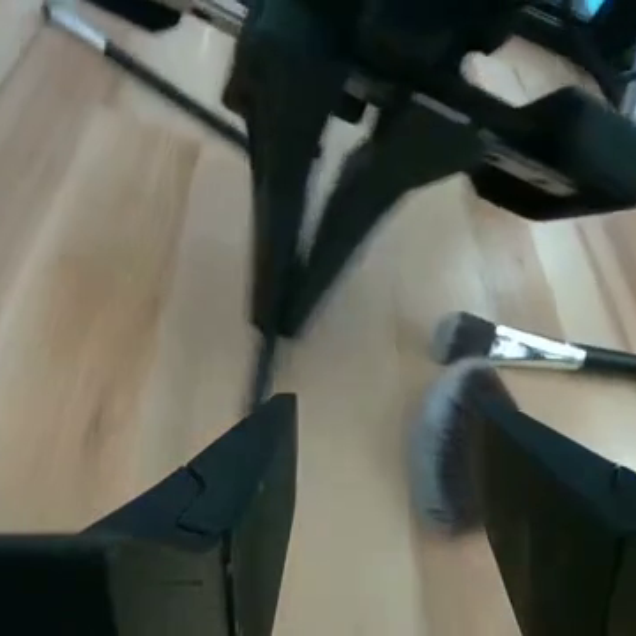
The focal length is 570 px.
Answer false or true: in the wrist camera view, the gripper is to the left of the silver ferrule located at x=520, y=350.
True
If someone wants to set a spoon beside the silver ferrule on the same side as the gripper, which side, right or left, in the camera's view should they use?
Left
